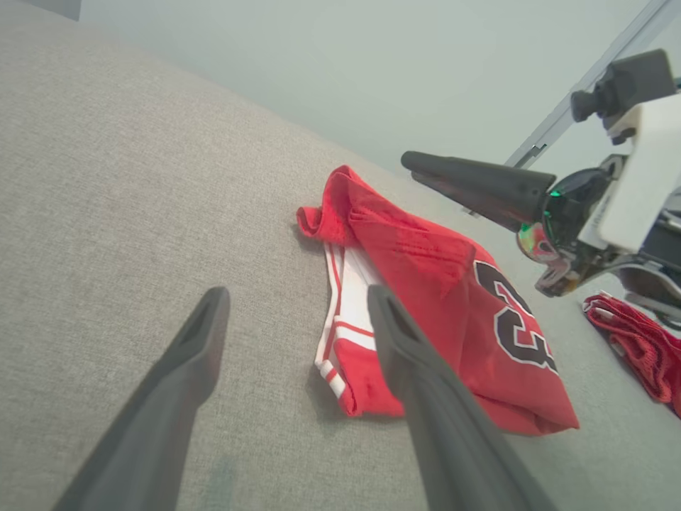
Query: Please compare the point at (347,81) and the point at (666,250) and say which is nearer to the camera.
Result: point at (666,250)
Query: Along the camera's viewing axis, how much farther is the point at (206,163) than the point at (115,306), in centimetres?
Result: 11.1
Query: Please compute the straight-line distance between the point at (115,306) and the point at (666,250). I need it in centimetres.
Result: 26.7
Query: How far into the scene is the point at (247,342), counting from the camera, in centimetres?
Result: 18.4
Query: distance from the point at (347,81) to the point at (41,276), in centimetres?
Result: 72.6
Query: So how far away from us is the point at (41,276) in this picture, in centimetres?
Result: 14.5
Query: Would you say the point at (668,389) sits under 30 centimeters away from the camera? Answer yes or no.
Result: no
